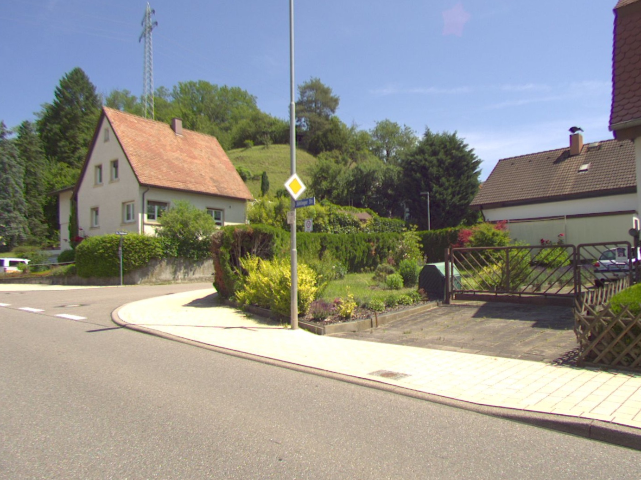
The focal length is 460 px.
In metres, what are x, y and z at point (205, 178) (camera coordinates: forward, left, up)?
(33.21, 8.05, 4.23)

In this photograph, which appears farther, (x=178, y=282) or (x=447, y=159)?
(x=447, y=159)

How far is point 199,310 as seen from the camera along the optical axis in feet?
43.1

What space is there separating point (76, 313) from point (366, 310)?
332 inches

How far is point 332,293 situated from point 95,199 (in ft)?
81.0

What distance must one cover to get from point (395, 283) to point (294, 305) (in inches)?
203

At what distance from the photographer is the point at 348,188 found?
4531cm

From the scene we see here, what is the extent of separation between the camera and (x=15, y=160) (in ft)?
159

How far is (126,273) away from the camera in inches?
1022

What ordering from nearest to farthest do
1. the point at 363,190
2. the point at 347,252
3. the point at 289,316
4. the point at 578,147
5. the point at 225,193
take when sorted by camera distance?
1. the point at 289,316
2. the point at 347,252
3. the point at 578,147
4. the point at 225,193
5. the point at 363,190

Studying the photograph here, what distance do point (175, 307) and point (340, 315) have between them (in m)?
6.15

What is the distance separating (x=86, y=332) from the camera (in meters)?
9.84

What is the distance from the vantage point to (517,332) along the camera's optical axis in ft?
26.7

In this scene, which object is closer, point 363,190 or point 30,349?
point 30,349

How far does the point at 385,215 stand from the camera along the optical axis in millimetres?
45314

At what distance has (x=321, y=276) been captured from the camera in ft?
34.6

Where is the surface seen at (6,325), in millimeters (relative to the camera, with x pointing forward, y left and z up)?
(11373, 7450, -1975)

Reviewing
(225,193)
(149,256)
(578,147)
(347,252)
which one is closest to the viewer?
(347,252)

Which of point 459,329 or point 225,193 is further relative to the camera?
point 225,193

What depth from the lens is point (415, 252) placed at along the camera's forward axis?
869 inches

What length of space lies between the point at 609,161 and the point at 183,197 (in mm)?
26341

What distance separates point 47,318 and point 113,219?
18996mm

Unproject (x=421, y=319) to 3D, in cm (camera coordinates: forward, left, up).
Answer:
(1045, -233, -176)
